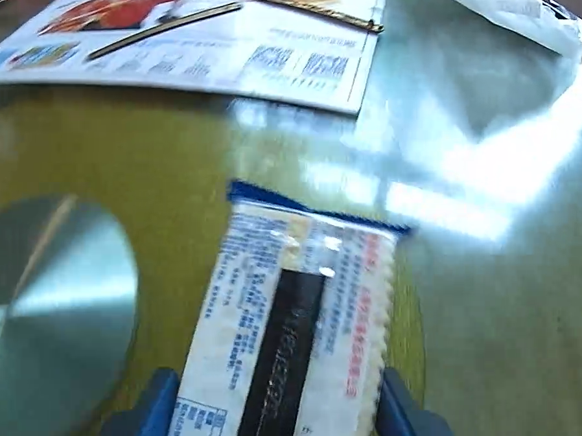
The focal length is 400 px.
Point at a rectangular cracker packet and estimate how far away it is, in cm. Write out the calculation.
Location: (284, 369)
Opposite edges: (186, 362), (374, 411)
Span in pixels = √((374 − 186)² + (411 − 362)²) = 194 px
Physical span ≈ 5.2 cm
Distance from the camera = focal length × physical span ÷ span in pixels = 400 × 5.2 ÷ 194 = 10.7 cm
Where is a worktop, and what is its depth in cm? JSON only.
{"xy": [570, 304], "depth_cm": 15.0}
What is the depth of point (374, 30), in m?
0.222
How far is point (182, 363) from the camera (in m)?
0.132
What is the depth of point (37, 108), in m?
0.199
